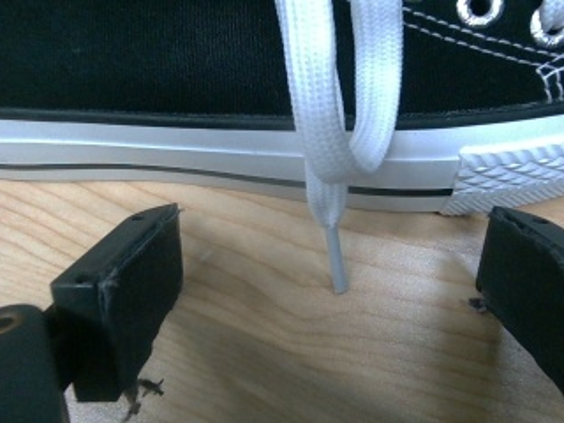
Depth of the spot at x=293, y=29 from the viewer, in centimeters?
6.4 cm.
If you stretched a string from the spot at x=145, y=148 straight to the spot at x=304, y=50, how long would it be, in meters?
0.051 m.
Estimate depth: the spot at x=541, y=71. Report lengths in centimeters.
8.5 cm.
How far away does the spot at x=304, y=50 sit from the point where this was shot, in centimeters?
6.4 cm.
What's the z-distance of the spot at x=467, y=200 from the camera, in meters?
0.100 m.
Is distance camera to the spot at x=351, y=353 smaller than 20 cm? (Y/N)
Y.
